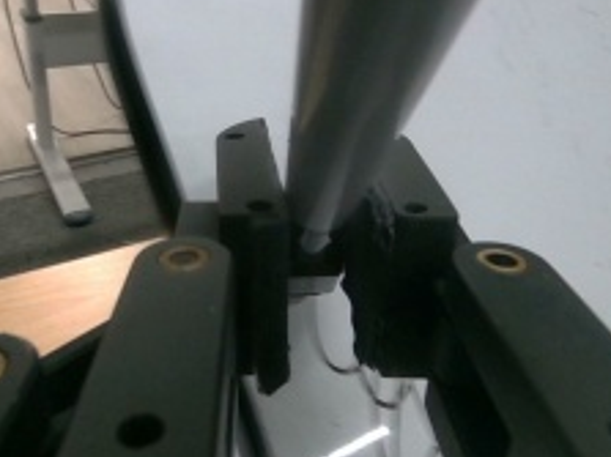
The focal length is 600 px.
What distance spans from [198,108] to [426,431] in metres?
0.08

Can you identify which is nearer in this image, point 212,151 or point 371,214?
point 371,214

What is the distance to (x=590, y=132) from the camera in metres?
0.18

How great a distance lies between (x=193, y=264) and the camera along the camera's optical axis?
0.254ft

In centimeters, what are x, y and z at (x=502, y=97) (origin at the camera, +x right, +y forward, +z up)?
(5.5, 17.1, 3.7)

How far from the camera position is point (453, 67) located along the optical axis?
0.16 m

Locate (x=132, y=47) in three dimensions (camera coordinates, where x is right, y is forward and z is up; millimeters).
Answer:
(-36, 121, 37)

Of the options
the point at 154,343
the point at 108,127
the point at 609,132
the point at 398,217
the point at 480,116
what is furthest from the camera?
the point at 108,127

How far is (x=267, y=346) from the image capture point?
0.09 m

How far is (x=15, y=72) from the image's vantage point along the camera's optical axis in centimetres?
200.3

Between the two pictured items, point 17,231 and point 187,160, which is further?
point 17,231

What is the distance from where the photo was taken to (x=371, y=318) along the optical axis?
0.309 ft

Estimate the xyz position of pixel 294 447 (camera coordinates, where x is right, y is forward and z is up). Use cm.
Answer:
(-0.2, 11.3, -4.2)

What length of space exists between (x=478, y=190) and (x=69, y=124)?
1.83m

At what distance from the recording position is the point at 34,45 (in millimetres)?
1433

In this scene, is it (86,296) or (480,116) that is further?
(86,296)

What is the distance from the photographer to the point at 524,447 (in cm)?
6.2

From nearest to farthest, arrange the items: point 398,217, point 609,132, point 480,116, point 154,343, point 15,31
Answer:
point 154,343, point 398,217, point 480,116, point 609,132, point 15,31

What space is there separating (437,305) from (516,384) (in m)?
0.03

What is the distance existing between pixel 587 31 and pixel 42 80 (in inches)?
61.37

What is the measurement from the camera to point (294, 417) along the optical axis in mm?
114

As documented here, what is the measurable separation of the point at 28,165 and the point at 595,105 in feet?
5.34
